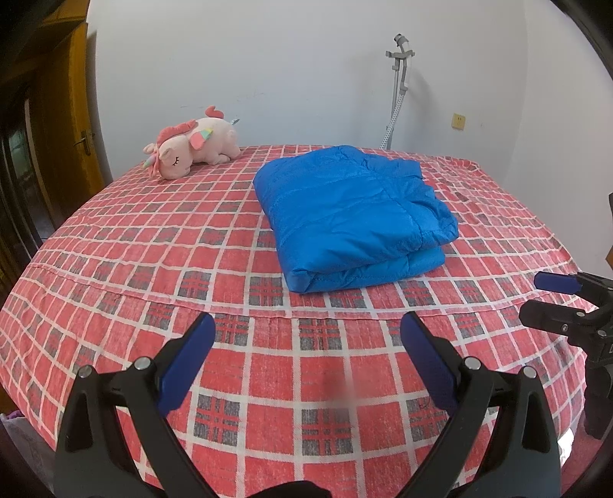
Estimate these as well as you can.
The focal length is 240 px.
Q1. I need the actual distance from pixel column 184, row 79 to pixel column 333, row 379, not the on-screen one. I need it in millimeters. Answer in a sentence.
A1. That's roughly 1649 millimetres.

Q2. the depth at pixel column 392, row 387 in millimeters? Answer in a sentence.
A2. The camera is 193 millimetres from pixel column 392, row 387.

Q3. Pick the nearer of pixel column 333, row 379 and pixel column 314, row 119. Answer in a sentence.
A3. Pixel column 333, row 379 is the nearer one.

